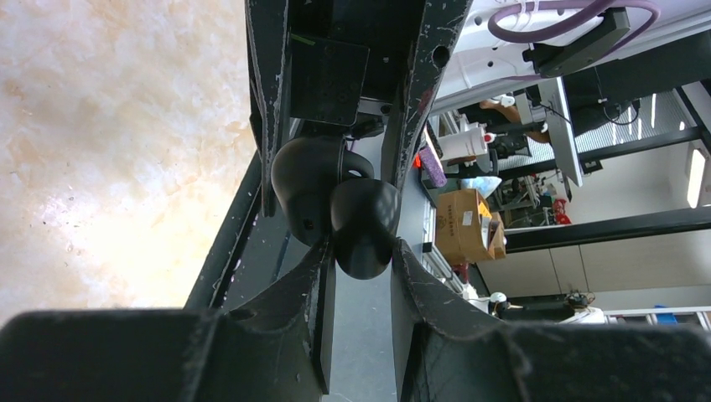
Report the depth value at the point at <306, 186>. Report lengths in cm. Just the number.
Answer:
12
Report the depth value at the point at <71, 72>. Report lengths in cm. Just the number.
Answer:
31
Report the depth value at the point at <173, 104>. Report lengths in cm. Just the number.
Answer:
39
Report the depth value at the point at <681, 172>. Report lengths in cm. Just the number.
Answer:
419
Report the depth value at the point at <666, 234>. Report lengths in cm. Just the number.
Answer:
390
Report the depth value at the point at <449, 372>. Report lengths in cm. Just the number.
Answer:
5
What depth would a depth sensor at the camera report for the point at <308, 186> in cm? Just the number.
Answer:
12
